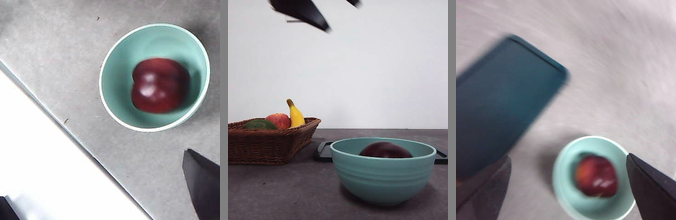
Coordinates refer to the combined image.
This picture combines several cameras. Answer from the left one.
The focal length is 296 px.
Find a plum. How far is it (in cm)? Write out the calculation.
Position in the image: (159, 85)
Edges: (160, 58), (160, 113)
Apparent size = 113 - 58 = 55 px
Actual size ≈ 6.0 cm
Depth = focal length · actual size / apparent size = 296 · 6.0 / 55 = 32.3 cm
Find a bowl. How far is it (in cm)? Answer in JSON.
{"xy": [161, 37], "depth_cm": 34.4}
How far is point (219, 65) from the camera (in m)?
0.338
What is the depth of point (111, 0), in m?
0.437
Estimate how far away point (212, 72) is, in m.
0.340
